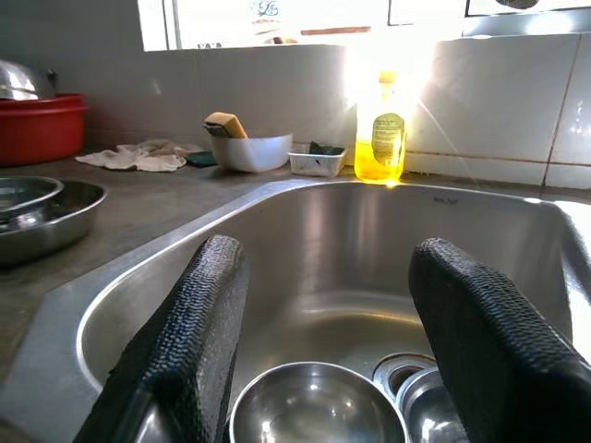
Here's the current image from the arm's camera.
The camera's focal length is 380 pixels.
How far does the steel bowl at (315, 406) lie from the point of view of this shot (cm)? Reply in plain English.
From where the picture was taken, the steel bowl at (315, 406) is about 34.5 cm away.
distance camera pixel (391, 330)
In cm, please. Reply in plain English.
The distance between the lens and pixel (391, 330) is 52.4 cm.
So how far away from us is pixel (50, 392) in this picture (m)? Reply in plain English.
From the viewpoint of this photo, pixel (50, 392) is 0.169 m away.
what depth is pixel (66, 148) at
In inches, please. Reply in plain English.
From where the picture was taken, pixel (66, 148) is about 27.1 in away.
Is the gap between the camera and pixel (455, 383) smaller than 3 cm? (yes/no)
No.
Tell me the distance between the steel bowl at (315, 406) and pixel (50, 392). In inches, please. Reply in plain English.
The distance of the steel bowl at (315, 406) from pixel (50, 392) is about 9.4 in.
